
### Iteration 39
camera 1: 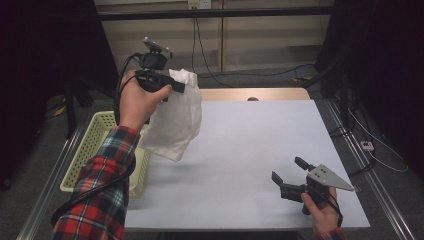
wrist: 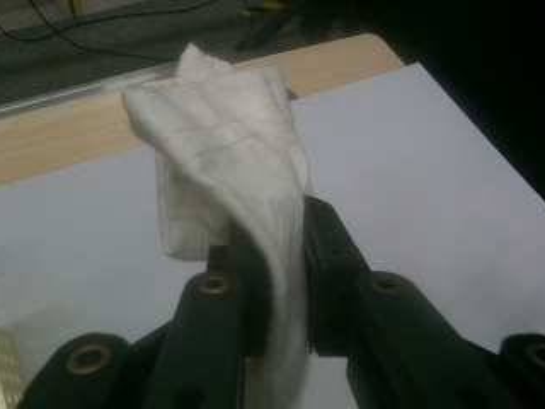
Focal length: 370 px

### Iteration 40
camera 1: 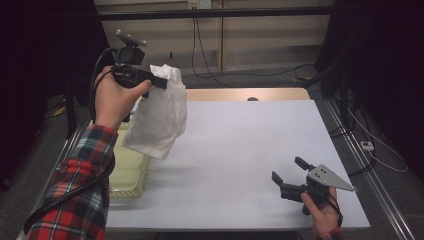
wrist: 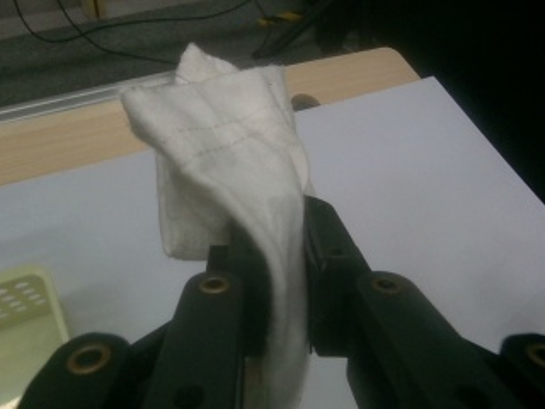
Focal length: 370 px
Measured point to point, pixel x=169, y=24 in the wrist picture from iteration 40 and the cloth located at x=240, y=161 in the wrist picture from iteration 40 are 1648 millimeters apart.
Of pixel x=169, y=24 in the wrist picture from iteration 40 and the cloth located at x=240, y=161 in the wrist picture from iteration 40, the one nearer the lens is the cloth located at x=240, y=161 in the wrist picture from iteration 40.
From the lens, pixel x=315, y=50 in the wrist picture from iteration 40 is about 1652 millimeters away.
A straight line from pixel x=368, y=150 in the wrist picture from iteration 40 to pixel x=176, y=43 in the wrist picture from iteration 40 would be 1219 millimeters long.
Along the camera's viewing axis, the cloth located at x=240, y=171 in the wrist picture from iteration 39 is 90 millimeters out.
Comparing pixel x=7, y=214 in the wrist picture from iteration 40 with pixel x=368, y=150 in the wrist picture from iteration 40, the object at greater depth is pixel x=368, y=150 in the wrist picture from iteration 40.
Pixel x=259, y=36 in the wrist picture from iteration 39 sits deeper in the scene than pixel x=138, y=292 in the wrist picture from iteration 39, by 1165 millimeters.
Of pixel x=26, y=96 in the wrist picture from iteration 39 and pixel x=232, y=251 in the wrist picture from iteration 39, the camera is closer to pixel x=232, y=251 in the wrist picture from iteration 39.
